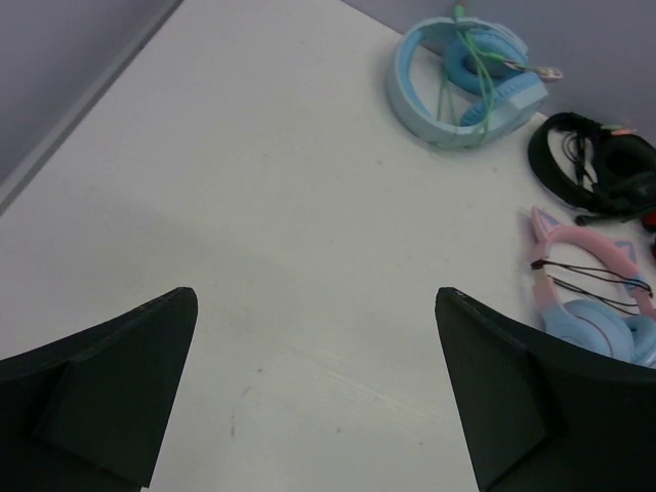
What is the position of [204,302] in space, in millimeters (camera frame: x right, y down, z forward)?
(-118, 48, 375)

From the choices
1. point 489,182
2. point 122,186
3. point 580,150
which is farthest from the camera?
point 580,150

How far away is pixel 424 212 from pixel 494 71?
0.746 feet

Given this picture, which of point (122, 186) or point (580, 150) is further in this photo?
point (580, 150)

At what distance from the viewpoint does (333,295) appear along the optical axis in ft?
1.371

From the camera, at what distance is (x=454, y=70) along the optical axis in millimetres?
574

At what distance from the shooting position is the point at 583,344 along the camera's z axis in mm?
416

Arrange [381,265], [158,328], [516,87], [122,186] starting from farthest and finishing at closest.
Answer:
1. [516,87]
2. [381,265]
3. [122,186]
4. [158,328]

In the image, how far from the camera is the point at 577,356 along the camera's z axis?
0.080 m

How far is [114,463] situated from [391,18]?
2.105ft

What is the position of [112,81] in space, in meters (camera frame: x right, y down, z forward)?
(-0.238, -0.185, 0.432)

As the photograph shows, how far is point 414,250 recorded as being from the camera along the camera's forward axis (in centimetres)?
46.7

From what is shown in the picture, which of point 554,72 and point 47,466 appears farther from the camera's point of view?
point 554,72

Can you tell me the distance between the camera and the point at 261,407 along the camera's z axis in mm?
359

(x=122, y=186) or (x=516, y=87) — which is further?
(x=516, y=87)

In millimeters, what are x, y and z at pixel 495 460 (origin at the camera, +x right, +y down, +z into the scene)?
(41, 52, 98)

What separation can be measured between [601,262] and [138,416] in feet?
2.015

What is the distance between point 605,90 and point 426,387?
50.3 centimetres

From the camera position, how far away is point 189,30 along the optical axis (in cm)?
48.1

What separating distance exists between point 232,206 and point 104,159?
133mm

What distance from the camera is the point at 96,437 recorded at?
0.089m

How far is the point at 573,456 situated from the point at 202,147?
43.2cm

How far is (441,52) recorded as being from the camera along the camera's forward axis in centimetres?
59.6
